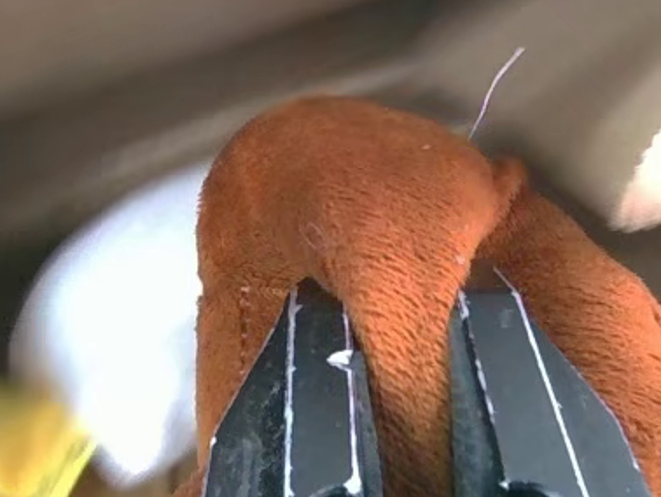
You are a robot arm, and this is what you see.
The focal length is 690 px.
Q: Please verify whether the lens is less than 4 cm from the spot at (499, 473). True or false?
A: false
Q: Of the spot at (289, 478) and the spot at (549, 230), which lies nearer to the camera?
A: the spot at (289, 478)
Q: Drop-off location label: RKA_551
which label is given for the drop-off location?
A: The drop-off location label is RKA_551.
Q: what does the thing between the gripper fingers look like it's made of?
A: It looks like a soft, short-pile plush fabric.
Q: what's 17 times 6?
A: 102
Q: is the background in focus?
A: No, it's quite blurry.
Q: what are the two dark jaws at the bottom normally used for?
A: They're gripper fingers, used for grasping and holding objects.
